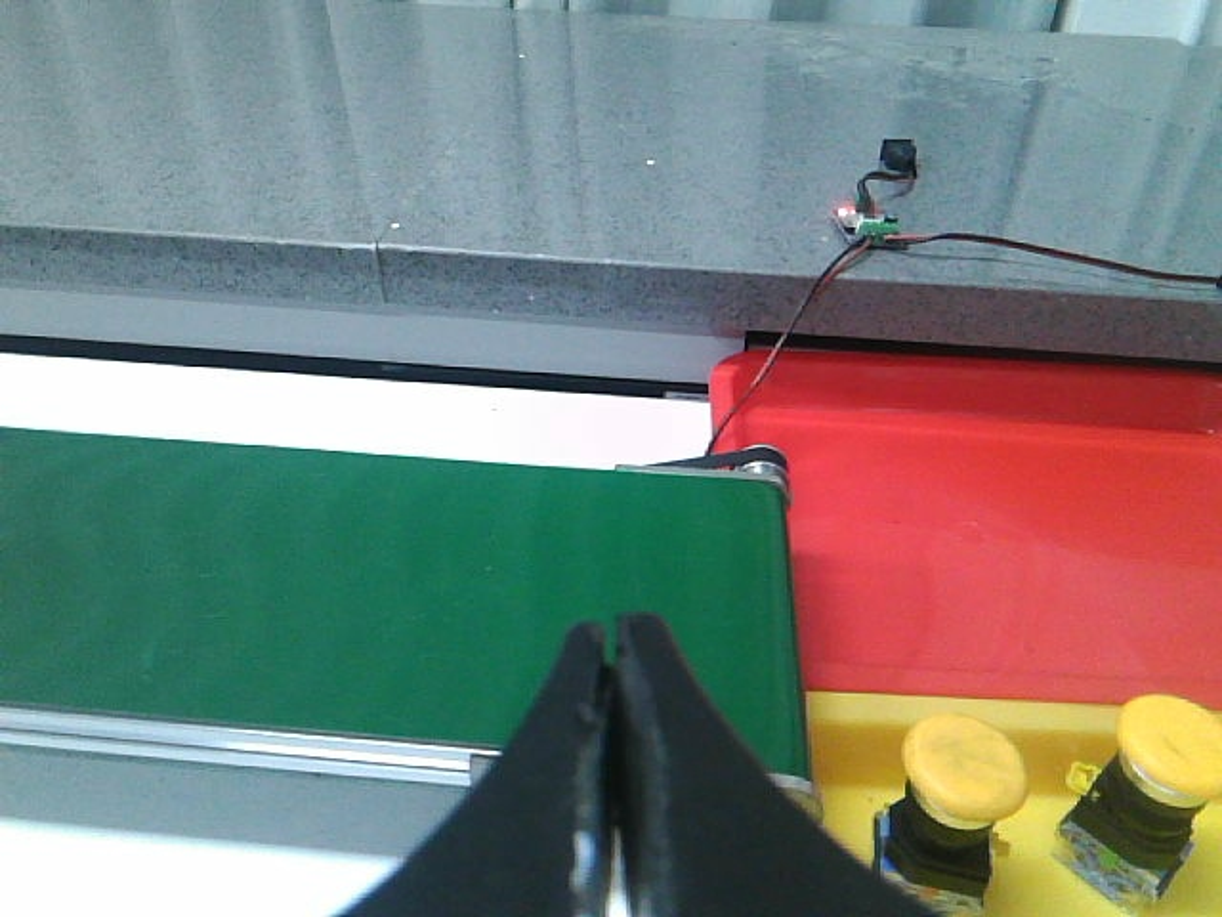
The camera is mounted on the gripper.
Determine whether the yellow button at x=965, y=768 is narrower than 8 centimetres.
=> Yes
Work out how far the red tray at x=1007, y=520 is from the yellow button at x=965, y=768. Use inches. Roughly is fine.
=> 9
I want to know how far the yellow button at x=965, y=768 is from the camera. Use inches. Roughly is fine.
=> 12
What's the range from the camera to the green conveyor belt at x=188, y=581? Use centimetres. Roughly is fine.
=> 36
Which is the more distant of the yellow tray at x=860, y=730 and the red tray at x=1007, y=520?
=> red tray
